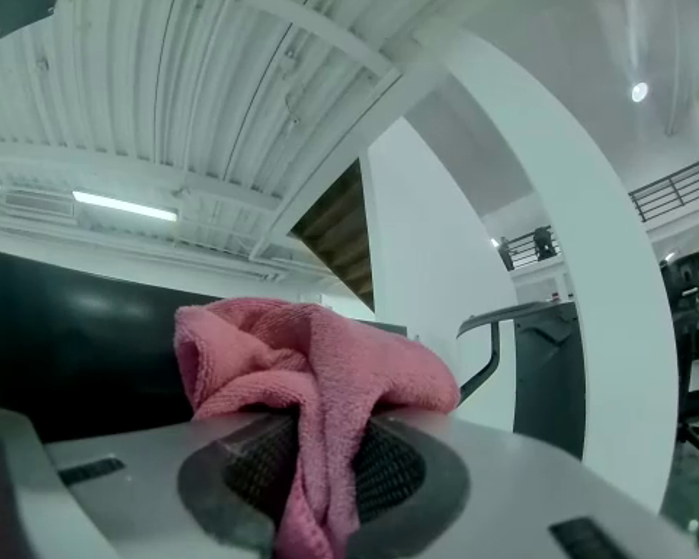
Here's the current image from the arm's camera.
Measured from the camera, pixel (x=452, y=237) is 2099mm away.
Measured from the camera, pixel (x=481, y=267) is 2498mm away.
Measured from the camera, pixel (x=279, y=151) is 1791mm away.
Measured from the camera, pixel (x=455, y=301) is 1708mm away.
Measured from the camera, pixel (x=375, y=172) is 1527mm away.
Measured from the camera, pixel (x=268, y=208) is 2264mm away.
